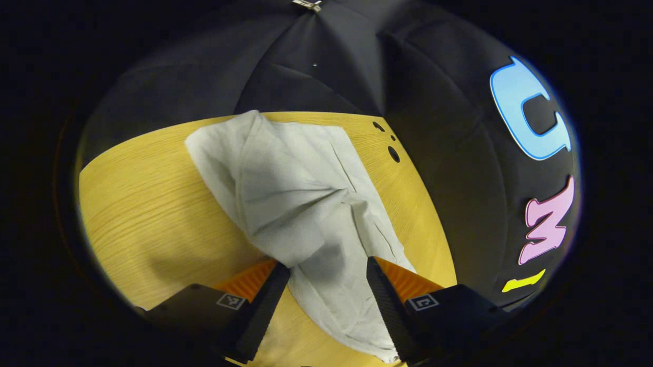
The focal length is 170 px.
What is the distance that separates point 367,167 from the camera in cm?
30.9

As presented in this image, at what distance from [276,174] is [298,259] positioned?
100 millimetres

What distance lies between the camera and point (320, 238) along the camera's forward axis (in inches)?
6.43

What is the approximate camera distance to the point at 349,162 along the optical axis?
0.899ft

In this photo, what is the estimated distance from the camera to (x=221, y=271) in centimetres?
10.4

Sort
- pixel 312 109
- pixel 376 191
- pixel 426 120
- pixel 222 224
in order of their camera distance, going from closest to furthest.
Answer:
pixel 222 224
pixel 376 191
pixel 426 120
pixel 312 109

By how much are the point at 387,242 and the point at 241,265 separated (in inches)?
8.14

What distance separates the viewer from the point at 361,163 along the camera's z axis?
11.74 inches

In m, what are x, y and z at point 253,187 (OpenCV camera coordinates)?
(-0.070, 0.004, 0.150)

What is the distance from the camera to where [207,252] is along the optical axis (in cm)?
10.5

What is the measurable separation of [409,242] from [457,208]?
1.007 feet

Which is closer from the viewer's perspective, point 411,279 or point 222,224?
point 411,279

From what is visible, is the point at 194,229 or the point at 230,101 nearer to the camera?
the point at 194,229

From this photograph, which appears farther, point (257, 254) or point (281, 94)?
point (281, 94)

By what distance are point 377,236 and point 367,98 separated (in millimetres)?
528

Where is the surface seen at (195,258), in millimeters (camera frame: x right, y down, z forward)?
(-110, 70, 94)

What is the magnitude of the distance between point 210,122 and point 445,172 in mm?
593

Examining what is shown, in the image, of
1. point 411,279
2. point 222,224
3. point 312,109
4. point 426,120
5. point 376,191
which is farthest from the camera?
point 312,109

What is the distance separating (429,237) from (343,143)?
359 millimetres

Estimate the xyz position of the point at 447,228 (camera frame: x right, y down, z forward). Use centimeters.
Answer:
(44.8, 18.7, 48.6)

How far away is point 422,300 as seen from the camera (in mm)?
59

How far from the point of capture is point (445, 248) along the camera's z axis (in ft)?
1.473

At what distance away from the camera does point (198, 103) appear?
1.190 feet
